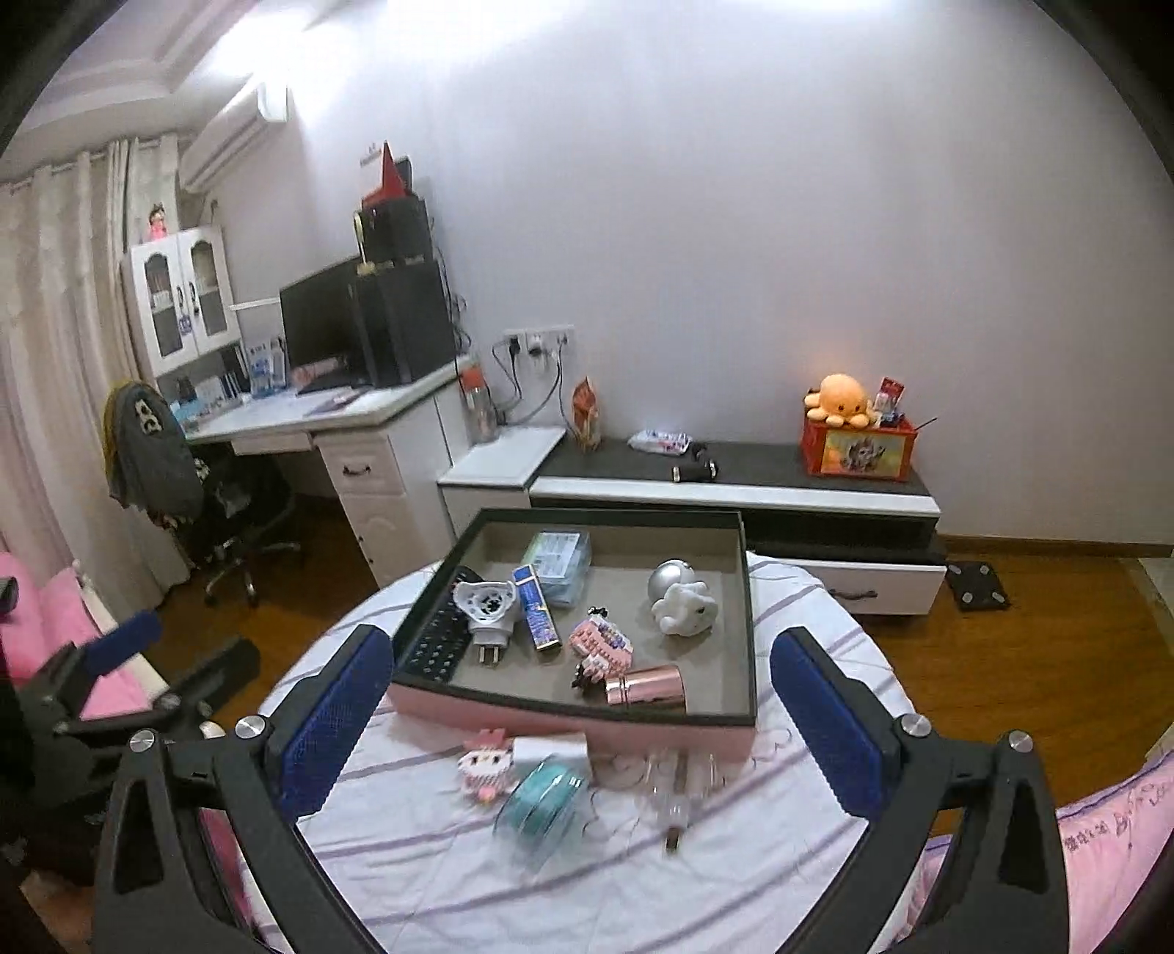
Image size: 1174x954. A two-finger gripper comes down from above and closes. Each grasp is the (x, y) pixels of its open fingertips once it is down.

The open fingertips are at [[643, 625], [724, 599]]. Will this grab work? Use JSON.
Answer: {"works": true}

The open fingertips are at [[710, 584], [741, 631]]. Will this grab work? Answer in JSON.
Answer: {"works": false, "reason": "misses"}

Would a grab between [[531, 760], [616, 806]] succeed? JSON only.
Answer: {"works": true}

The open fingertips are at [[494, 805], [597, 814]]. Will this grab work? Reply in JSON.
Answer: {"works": true}

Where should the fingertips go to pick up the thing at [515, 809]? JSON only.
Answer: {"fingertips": [[516, 776], [584, 842]]}

